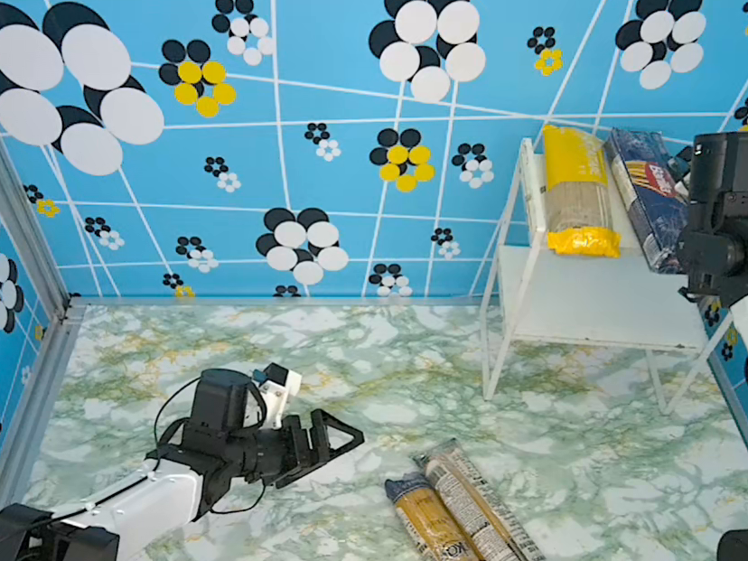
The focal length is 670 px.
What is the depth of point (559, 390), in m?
1.101
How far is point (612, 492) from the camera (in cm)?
98.5
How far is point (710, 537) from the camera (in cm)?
93.8
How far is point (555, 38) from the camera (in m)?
0.901
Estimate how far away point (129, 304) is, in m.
1.221
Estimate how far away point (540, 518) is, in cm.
95.7
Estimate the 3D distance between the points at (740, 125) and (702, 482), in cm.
53.5
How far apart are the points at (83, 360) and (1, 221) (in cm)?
25.9
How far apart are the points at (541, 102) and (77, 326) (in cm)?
86.2
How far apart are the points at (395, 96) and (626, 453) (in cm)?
64.2
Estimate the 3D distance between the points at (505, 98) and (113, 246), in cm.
69.9
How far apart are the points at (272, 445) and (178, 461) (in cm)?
14.2
